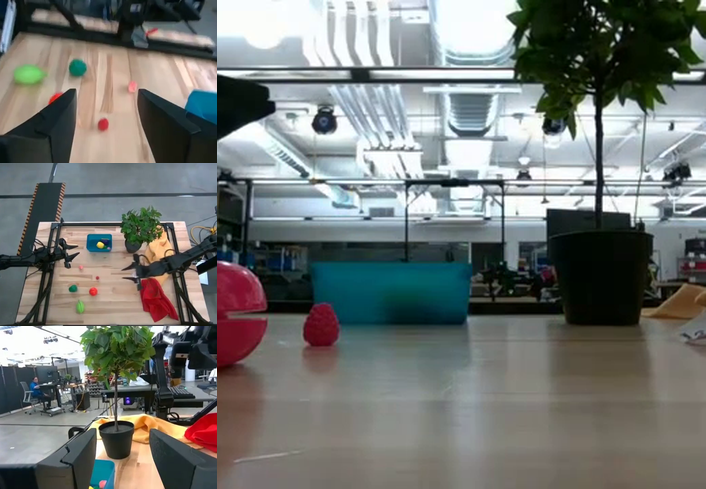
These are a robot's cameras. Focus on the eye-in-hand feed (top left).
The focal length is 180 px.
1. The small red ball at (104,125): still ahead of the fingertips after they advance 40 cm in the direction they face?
nope
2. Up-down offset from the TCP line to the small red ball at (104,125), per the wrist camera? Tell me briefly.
Offset is 19 cm down.
